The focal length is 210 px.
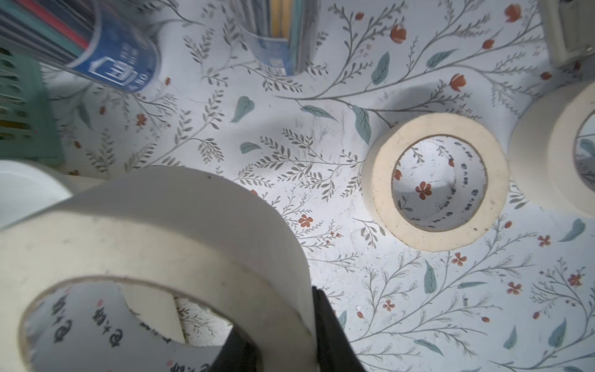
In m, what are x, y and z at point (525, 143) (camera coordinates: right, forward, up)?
(0.234, 0.205, 0.035)

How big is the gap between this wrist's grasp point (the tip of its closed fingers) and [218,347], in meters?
0.053

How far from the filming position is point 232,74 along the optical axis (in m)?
0.227

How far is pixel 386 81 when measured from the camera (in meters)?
0.215

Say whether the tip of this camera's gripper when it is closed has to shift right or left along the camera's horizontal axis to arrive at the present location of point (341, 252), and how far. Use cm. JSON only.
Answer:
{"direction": "right", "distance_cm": 5.9}

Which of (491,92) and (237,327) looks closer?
(237,327)

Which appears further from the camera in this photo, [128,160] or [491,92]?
[128,160]

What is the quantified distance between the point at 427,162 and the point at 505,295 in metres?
0.158

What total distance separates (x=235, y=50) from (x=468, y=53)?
0.773 feet

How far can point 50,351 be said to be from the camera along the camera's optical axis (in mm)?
78

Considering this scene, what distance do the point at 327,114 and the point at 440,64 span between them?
12.1 cm

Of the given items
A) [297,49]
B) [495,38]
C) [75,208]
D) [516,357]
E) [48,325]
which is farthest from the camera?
[516,357]

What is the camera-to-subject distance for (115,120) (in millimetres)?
242

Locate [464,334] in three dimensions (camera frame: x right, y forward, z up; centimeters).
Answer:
(19.4, 22.9, -15.6)

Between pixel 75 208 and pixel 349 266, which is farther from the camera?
pixel 349 266

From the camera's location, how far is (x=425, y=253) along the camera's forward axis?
0.740ft

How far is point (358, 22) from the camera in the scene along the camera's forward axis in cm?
21.2

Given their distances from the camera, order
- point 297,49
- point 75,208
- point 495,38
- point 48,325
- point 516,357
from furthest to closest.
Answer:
point 516,357, point 495,38, point 297,49, point 48,325, point 75,208

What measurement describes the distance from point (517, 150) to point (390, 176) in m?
0.141

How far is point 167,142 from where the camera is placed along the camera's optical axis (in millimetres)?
239

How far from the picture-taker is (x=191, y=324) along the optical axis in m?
0.254

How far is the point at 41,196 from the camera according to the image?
0.162 metres

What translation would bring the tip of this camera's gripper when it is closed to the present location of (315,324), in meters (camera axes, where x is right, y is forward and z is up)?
(0.009, -0.021, 0.004)

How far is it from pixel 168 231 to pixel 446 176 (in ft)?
0.842

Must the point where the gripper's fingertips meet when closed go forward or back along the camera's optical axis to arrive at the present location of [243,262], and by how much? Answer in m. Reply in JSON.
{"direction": "back", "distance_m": 0.040}

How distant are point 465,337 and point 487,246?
0.097m

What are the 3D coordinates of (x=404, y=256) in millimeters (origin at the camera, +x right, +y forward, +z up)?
(127, 228, -75)
